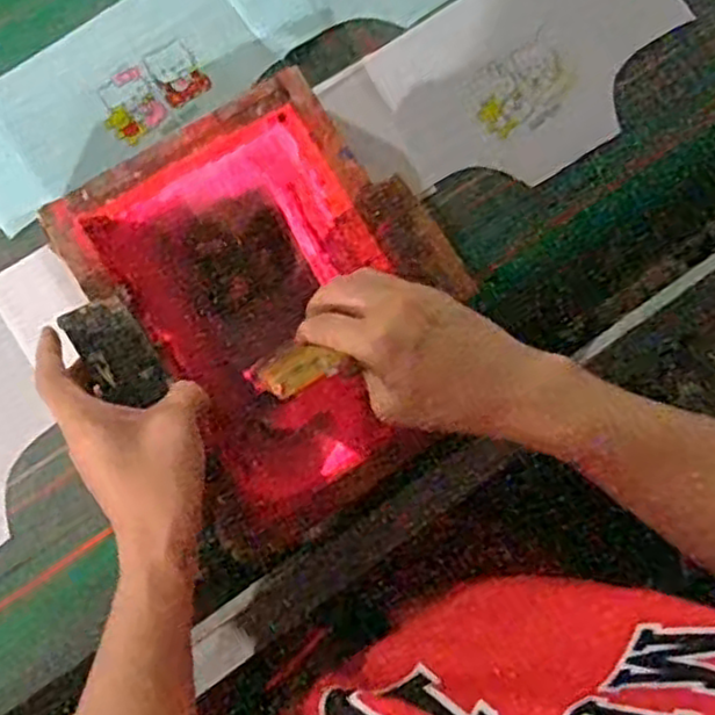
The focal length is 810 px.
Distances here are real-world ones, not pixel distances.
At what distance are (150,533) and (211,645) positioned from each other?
13.1cm

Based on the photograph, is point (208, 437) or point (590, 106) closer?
point (208, 437)

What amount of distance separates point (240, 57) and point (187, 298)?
18.8cm

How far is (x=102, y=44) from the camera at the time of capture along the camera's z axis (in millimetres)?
568

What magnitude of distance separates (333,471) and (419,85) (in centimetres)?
29.0

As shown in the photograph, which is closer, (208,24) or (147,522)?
(147,522)

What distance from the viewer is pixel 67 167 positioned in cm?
55.4

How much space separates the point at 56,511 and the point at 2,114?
280 millimetres

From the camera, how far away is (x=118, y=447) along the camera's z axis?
0.438 meters

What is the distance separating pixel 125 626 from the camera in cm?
41.4

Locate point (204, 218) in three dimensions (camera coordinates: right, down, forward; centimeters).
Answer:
(-10.6, -9.6, 54.5)

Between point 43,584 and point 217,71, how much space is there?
14.85 inches

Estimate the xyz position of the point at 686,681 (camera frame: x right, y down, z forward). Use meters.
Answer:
(0.119, 0.118, 0.319)

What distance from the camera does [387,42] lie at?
0.608m

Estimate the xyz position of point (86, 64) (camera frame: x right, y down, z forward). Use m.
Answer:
(-0.198, -0.214, 0.563)

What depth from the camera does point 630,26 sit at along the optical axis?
0.632 metres

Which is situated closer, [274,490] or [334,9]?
[274,490]

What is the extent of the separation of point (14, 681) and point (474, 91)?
1.712 feet

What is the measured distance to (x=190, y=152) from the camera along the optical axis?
1.734 ft

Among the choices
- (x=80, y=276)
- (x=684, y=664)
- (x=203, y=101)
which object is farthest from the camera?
(x=203, y=101)

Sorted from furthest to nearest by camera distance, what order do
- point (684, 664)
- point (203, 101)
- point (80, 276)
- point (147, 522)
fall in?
point (203, 101), point (80, 276), point (147, 522), point (684, 664)

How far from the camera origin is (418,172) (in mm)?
595

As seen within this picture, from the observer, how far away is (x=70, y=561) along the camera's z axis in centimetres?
52.7
